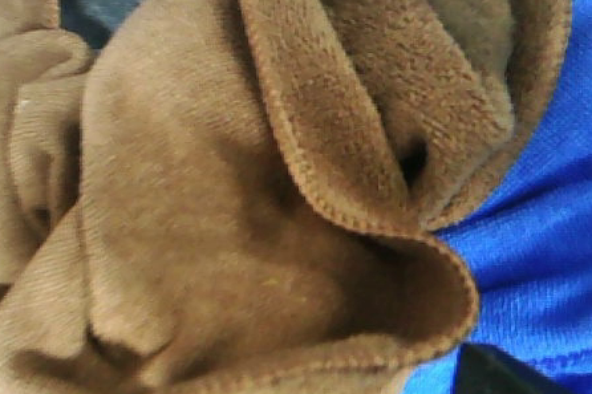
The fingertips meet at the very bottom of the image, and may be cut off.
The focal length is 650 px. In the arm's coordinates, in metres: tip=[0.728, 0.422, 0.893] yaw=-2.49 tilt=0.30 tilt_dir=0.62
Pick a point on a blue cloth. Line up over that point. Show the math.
Blue cloth: pixel (562, 222)
Going straight down, the gripper lands at: (264, 289)
Error right in the picture: about 0.067 m
Error up in the picture: about 0.018 m
Picture right, in the arm's axes = (cos(yaw), sin(yaw)) = (cos(-2.49), sin(-2.49)) = (-0.795, -0.606)
Picture up, in the arm's axes = (-sin(yaw), cos(yaw)) = (0.606, -0.795)
Move = error right * picture right + error up * picture up = 0.067 * (-0.795, -0.606) + 0.018 * (0.606, -0.795) = (-0.042, -0.055) m
Target = tip + move = (0.728, 0.422) + (-0.042, -0.055) = (0.686, 0.367) m
Length of the move = sqrt((-0.042)^2 + (-0.055)^2) = 0.069 m
Lined up before the move (within 0.02 m)? 0.069 >= 0.02, so no
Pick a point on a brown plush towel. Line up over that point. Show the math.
Brown plush towel: pixel (190, 250)
Going straight down, the gripper lands at: (264, 289)
Error right in the picture: about -0.020 m
Error up in the picture: about 0.007 m
Picture right, in the arm's axes = (cos(yaw), sin(yaw)) = (cos(-2.49), sin(-2.49)) = (-0.795, -0.606)
Picture up, in the arm's axes = (-sin(yaw), cos(yaw)) = (0.606, -0.795)
Move = error right * picture right + error up * picture up = -0.020 * (-0.795, -0.606) + 0.007 * (0.606, -0.795) = (0.020, 0.007) m
Target = tip + move = (0.728, 0.422) + (0.020, 0.007) = (0.748, 0.429) m
Length of the move = sqrt(0.020^2 + 0.007^2) = 0.021 m
Lined up before the move (within 0.02 m)? 0.021 >= 0.02, so no
